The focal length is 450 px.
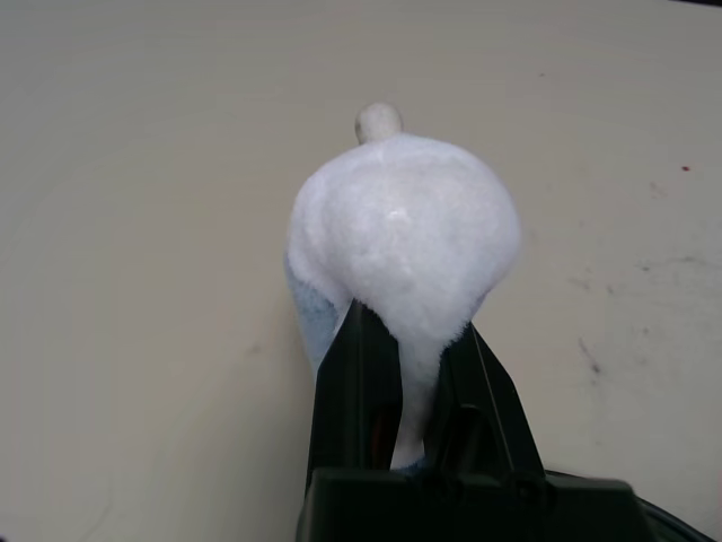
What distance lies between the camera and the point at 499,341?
0.722 feet

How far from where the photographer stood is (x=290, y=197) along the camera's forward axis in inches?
10.92

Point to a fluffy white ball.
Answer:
(401,226)

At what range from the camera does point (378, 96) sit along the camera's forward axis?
34.0cm

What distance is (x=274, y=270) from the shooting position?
24.6cm
